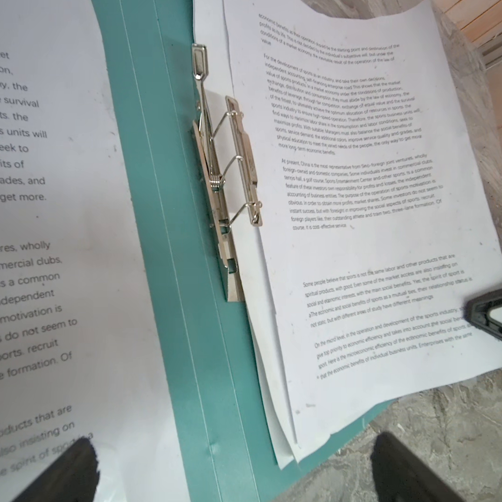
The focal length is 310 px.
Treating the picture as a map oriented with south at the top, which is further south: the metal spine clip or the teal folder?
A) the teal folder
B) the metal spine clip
B
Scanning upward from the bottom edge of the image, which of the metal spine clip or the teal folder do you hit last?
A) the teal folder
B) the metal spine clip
B
